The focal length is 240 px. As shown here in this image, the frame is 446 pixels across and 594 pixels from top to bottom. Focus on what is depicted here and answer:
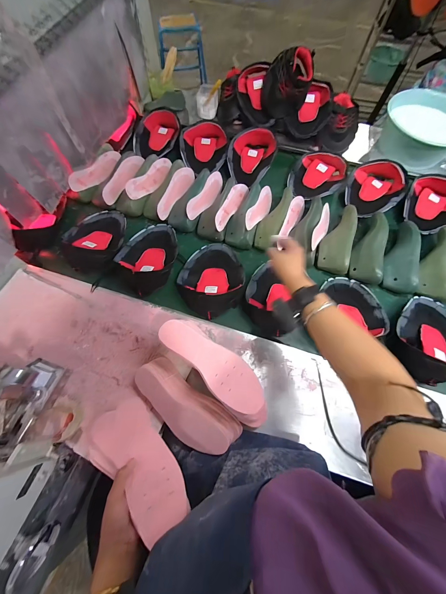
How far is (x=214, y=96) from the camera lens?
943 mm

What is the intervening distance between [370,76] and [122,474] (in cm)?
301.7

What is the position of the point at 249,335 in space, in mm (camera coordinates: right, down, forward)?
(71, 103, 623)

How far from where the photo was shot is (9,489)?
1.139ft

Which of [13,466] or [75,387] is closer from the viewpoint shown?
[13,466]

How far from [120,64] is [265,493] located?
1.226m

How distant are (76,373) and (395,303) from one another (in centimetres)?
86.4

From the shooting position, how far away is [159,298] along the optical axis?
703 millimetres

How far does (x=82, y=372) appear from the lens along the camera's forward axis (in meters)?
0.564

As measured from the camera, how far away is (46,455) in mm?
416

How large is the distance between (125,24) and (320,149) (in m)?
0.789

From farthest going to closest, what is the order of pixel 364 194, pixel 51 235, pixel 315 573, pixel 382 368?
1. pixel 364 194
2. pixel 51 235
3. pixel 382 368
4. pixel 315 573

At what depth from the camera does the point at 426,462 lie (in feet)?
0.548

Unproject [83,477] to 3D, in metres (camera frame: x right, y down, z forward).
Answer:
(-0.302, 0.390, 0.508)

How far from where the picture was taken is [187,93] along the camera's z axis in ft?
3.462

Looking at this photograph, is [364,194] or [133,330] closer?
[133,330]

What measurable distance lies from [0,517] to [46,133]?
0.846m

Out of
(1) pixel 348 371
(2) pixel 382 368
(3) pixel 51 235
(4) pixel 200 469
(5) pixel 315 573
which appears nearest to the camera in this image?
(5) pixel 315 573

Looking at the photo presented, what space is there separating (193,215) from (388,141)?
829mm

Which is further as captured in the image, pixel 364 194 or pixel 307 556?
pixel 364 194

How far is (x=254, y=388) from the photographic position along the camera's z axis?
0.455m

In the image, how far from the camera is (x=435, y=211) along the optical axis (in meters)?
0.810

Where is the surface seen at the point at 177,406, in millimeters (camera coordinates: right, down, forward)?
(-94, 225, 484)
